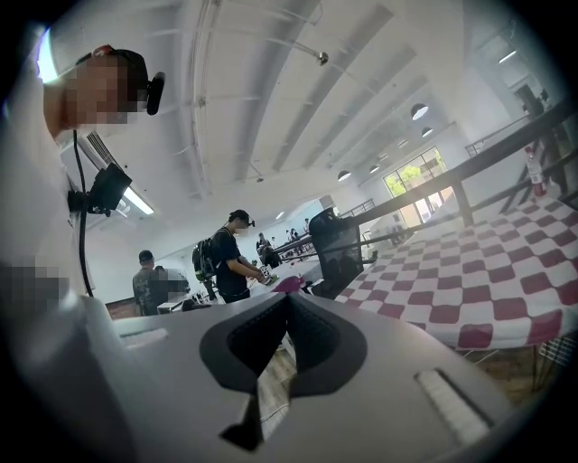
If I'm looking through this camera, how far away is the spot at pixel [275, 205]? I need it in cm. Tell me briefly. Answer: The distance between the lens and the spot at pixel [275, 205] is 477.1 centimeters.
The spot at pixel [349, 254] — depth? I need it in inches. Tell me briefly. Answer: Measured from the camera, the spot at pixel [349, 254] is 40.1 inches away.
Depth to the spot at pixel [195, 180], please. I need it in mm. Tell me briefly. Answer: Seen from the camera, the spot at pixel [195, 180] lies at a depth of 3138 millimeters.
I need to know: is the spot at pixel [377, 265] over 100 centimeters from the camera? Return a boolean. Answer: false
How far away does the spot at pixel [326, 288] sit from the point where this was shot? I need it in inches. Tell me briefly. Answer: The range from the camera to the spot at pixel [326, 288] is 37.0 inches.
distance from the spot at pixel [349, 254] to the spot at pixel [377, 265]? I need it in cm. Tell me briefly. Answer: Straight-line distance, the spot at pixel [349, 254] to the spot at pixel [377, 265]: 29.9 centimeters.
